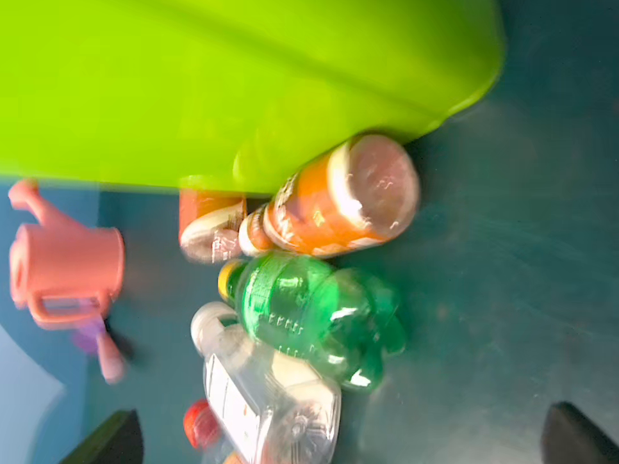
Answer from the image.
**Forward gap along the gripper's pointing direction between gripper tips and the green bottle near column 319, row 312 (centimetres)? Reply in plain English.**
The remaining forward travel before the fingers are even with the green bottle near column 319, row 312 is 12.4 cm.

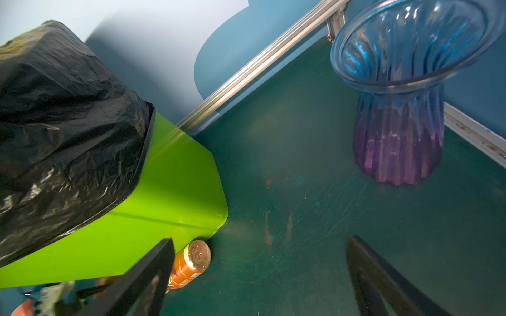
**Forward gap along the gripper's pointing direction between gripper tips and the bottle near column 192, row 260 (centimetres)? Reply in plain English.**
The remaining forward travel before the fingers are even with the bottle near column 192, row 260 is 15.0 cm.

